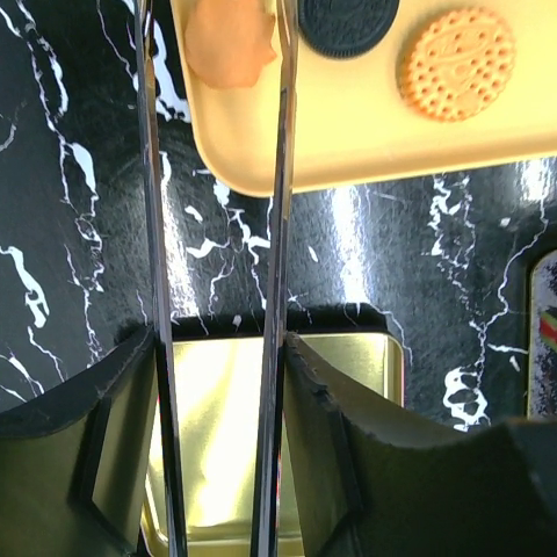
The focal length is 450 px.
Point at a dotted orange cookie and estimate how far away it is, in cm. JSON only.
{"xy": [456, 64], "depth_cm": 20.1}
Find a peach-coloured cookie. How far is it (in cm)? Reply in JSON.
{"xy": [225, 48], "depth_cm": 20.2}
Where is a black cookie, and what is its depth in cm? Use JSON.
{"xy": [347, 23], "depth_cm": 19.9}
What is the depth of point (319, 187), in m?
0.224
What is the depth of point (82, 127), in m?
0.236
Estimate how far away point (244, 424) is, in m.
0.293
